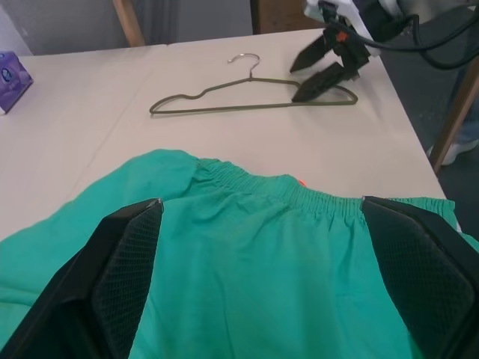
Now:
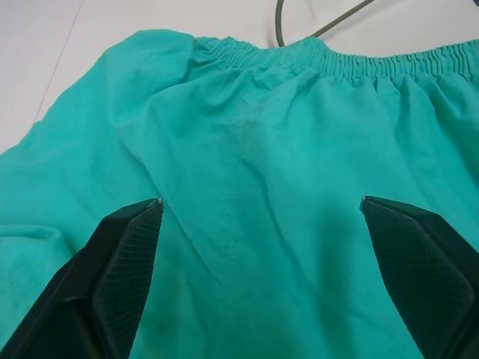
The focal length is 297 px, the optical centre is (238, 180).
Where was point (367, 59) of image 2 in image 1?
[330, 197]
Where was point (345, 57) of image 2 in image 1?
[314, 193]
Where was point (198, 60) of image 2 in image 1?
[199, 179]
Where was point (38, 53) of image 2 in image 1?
[83, 139]
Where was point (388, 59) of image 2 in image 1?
[347, 200]
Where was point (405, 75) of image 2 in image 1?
[355, 218]
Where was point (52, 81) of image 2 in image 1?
[87, 166]
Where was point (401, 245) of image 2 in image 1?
on the gripper
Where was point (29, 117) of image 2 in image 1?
[61, 193]
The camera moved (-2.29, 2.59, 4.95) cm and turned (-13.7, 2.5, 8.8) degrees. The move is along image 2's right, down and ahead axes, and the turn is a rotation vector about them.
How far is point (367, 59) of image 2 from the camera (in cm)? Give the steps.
Match in image 1: (330, 197)
Lens distortion: small
Corrected for the turn = (330, 197) rotated by (13.7, -2.5, -8.8) degrees = (314, 112)
Disparity in x = 314 − 367 = -53 px
Pixels from centre = 314 − 238 = 76 px
Depth = (focal length × move right − pixels from centre × move ahead) ÷ disparity = (297 × (-2.29) − 76 × 4.95) ÷ (-53) = (-680.13 − 376.2) ÷ (-53) = -1056.33 ÷ (-53) = 19.9 cm
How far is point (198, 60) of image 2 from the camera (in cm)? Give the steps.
Match in image 1: (199, 179)
Lens distortion: small
Corrected for the turn = (199, 179) rotated by (13.7, -2.5, -8.8) degrees = (179, 114)
Disparity in y = 114 − 60 = 54 px
Pixels from centre = 114 − 180 = -66 px
Depth = (focal length × move down − pixels from centre × move ahead) ÷ disparity = (297 × 2.59 − (-66) × 4.95) ÷ 54 = (769.23 − (-326.7)) ÷ 54 = 1095.93 ÷ 54 = 20.3 cm
